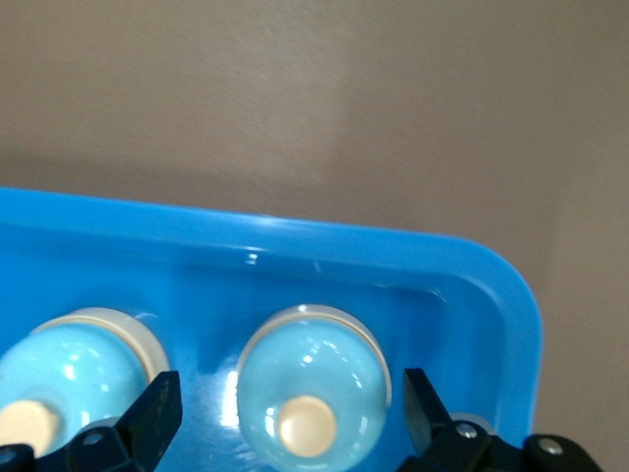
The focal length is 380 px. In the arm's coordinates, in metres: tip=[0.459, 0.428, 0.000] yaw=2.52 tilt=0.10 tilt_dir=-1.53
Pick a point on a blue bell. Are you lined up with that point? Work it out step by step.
Blue bell: at (310, 393)
Spot straight below the gripper: (291, 376)
Gap right in the picture ≈ 0.011 m
Gap up in the picture ≈ 0.008 m, ignoring height (the point only appears below the landing spot because of the viewpoint)
Picture right, in the arm's axes = (cos(yaw), sin(yaw)) = (cos(2.52), sin(2.52)) = (-0.813, 0.582)
Picture up, in the arm's axes = (-sin(yaw), cos(yaw)) = (-0.582, -0.813)
Move = gap right * picture right + gap up * picture up = 0.011 * (-0.813, 0.582) + 0.008 * (-0.582, -0.813) = (-0.014, 0.000) m
New position = tip + move = (0.459, 0.428) + (-0.014, 0.000) = (0.445, 0.428) m
Length of the move = sqrt((-0.014)^2 + 0.000^2) = 0.014 m
Lined up (within 0.02 m)? 0.014 < 0.02, so yes
